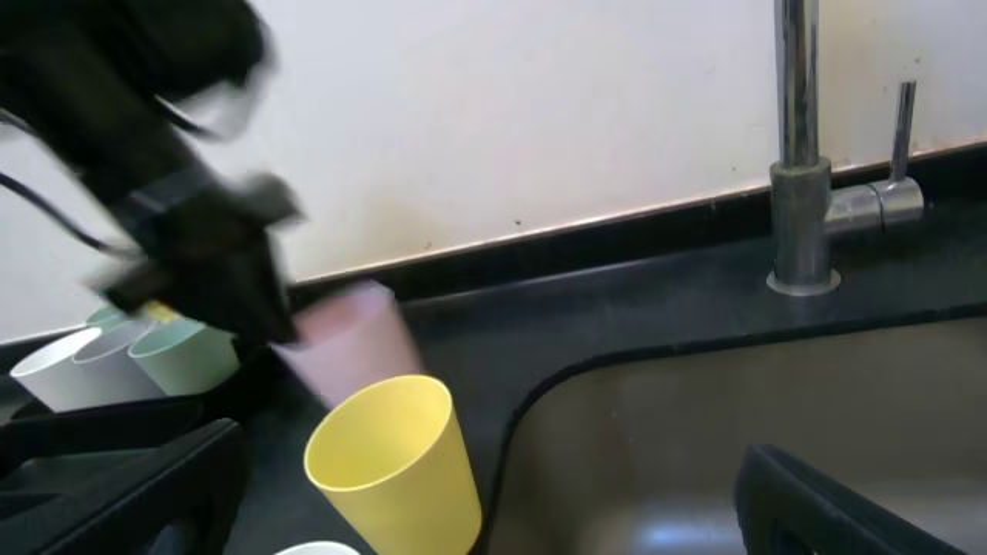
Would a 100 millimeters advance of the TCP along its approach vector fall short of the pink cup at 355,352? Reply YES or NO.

YES

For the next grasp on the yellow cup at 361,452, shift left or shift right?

left

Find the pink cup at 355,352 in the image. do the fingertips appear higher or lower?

lower

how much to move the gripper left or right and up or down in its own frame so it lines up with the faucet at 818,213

226 millimeters right, then 49 millimeters down

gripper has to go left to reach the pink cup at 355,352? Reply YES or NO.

YES

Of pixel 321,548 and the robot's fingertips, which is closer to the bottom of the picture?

pixel 321,548

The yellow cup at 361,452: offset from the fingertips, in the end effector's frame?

73 millimeters left, then 134 millimeters down, then 126 millimeters forward

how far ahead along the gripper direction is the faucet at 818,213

271 millimeters

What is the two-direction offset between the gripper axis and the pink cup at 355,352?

90 millimeters left, then 114 millimeters down

